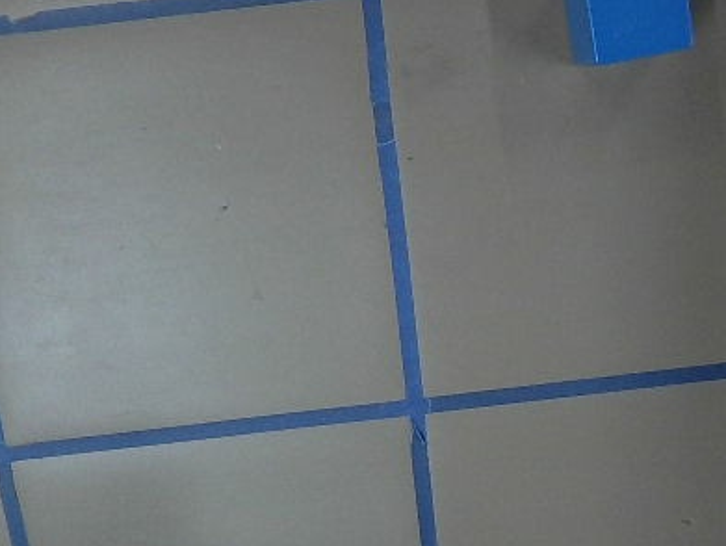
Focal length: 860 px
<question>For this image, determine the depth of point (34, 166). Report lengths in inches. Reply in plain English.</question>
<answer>About 19.0 inches from the camera.</answer>
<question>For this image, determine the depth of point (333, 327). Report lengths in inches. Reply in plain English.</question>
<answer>About 19.6 inches from the camera.</answer>
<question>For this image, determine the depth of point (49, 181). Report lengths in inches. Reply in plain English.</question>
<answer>About 19.1 inches from the camera.</answer>
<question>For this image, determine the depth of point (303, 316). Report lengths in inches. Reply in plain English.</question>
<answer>About 19.6 inches from the camera.</answer>
